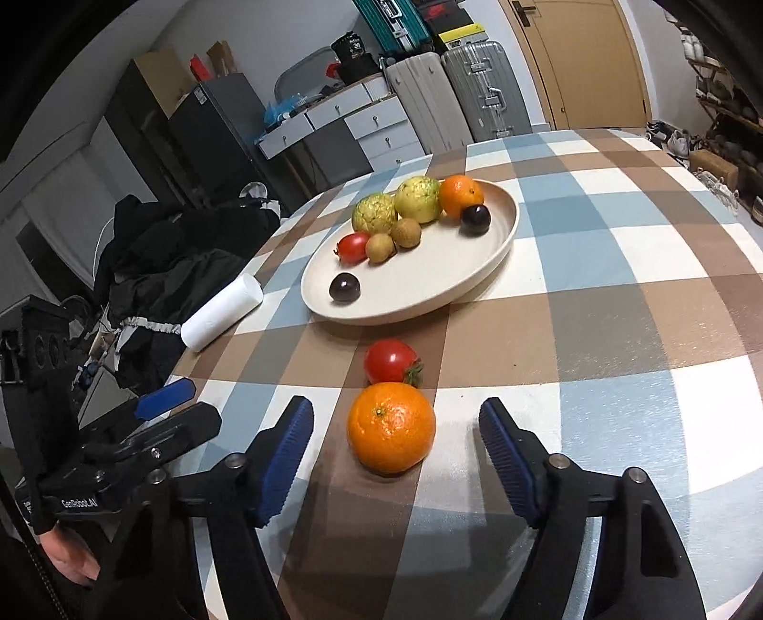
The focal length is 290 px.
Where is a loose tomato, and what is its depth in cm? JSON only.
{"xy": [391, 360], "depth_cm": 14.9}
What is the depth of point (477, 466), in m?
0.119
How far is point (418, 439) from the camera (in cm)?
11.6
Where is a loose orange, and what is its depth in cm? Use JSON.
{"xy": [391, 428], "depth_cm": 11.5}
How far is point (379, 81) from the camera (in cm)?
118.3
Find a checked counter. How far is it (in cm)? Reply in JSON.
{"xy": [620, 296], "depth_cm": 13.7}
